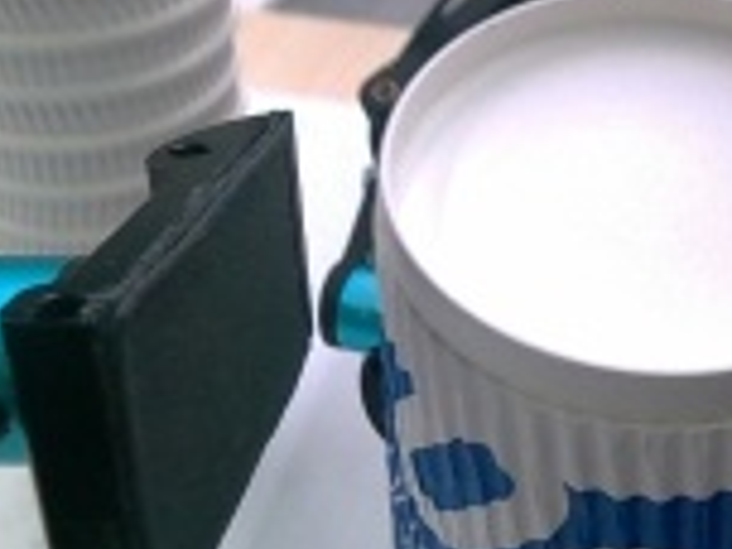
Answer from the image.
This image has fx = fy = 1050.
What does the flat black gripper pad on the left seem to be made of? Black plastic or rubber
From the camera's point of view, is the surface at [74, 228] or the surface at [633, 459] farther away? The surface at [74, 228]
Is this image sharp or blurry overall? Blurry
For this image, determine the depth of the cup at [647, 382]. Report lengths in millimeters. 82 mm
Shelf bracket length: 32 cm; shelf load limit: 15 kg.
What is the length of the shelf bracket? The shelf bracket is 32 cm long.
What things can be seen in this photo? A white and blue ribbed cup, a pale ridged object behind, and black gripper parts with teal pieces are in view.
